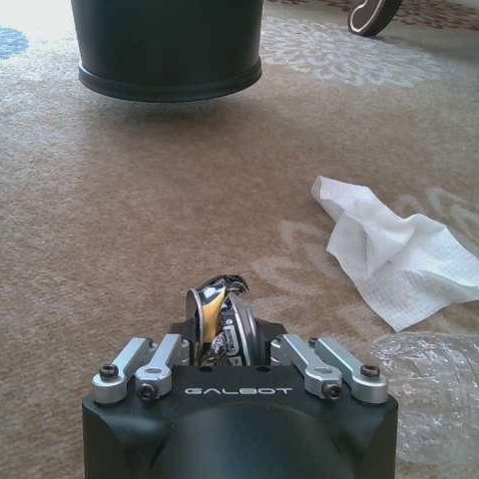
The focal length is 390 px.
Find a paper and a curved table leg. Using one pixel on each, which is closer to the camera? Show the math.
Paper: pixel (408, 268), depth ≈ 29.6 cm
Curved table leg: pixel (371, 15), depth ≈ 85.4 cm
Depths: 29.6 < 85.4
Answer: paper
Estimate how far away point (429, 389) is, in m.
0.235
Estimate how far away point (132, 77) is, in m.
0.401
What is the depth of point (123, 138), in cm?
43.4
